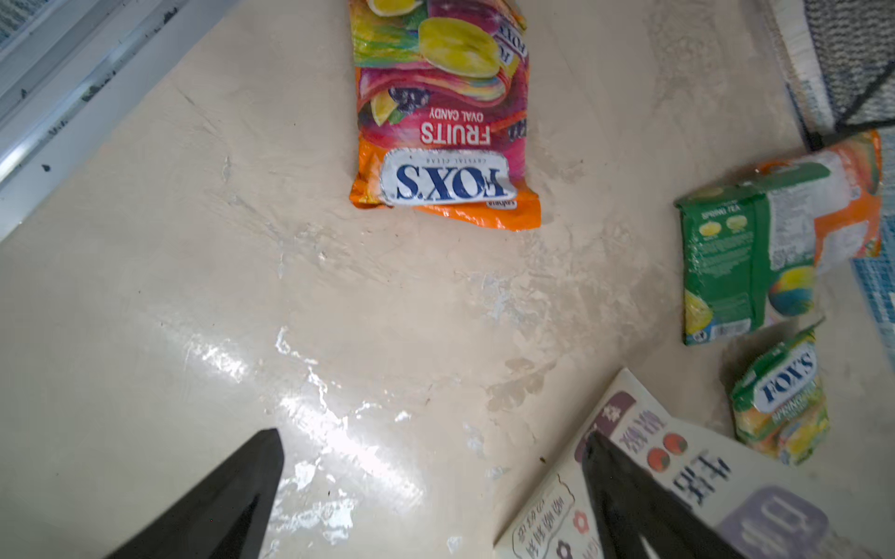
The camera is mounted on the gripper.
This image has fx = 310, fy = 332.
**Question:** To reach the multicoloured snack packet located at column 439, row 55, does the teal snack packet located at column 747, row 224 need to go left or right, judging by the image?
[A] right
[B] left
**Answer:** [B]

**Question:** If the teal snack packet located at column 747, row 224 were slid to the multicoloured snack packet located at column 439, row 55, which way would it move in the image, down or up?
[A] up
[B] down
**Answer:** [A]

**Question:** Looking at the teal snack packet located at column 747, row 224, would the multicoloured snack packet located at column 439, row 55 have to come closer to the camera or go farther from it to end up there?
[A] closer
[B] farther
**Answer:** [B]

